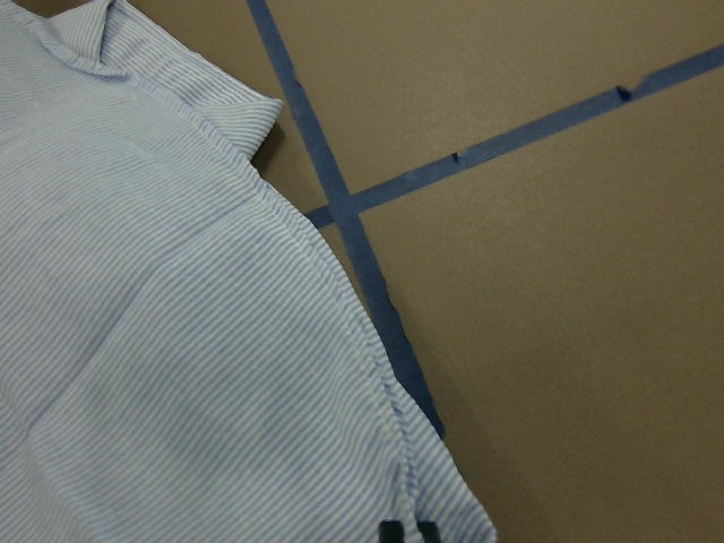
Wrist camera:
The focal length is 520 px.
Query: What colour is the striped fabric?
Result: Light blue and white
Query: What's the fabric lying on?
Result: A flat brown surface with tape lines
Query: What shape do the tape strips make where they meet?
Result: They form a cross.
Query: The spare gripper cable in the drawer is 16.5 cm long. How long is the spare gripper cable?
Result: The spare gripper cable is 16.5 cm long.
Query: What's the spatial distance between the spot at pixel x=181, y=339 and the shirt at pixel x=171, y=339? Answer in cm. Just the number.
Result: 0.4
Query: Say the depth of the shirt at pixel x=171, y=339. Answer in cm. Just the number.
Result: 18.1
